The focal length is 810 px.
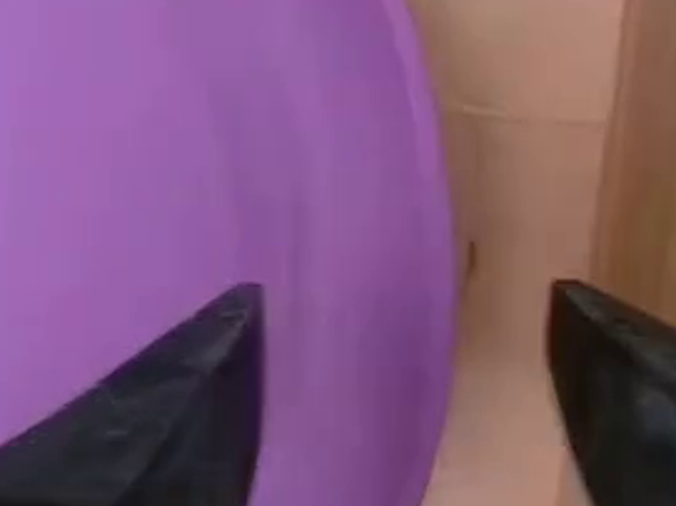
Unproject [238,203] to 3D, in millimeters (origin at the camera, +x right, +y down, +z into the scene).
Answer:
(-15, -8, 121)

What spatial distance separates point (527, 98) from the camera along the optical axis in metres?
0.115

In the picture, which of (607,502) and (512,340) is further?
(512,340)

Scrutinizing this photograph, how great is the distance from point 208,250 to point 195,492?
0.053 metres

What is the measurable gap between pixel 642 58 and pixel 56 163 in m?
0.089

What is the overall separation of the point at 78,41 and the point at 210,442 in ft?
0.237

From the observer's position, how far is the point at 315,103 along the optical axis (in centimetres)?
11.3

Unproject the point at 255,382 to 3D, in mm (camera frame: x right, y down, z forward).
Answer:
(-10, 15, 99)

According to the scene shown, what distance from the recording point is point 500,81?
11.5cm

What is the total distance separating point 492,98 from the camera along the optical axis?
11.6 centimetres

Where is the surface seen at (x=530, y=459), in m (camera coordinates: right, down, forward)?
(0.029, 0.031, 0.126)

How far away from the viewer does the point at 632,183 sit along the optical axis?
0.376 ft

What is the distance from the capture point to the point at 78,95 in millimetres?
124

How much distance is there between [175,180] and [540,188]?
0.054 meters

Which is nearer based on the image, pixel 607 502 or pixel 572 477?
pixel 607 502

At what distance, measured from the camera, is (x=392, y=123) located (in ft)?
0.358

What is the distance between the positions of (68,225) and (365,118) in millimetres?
52

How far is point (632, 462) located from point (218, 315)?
47 mm

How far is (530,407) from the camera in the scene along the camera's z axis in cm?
12.5

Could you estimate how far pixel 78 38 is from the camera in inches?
4.81

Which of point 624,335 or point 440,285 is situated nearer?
point 624,335
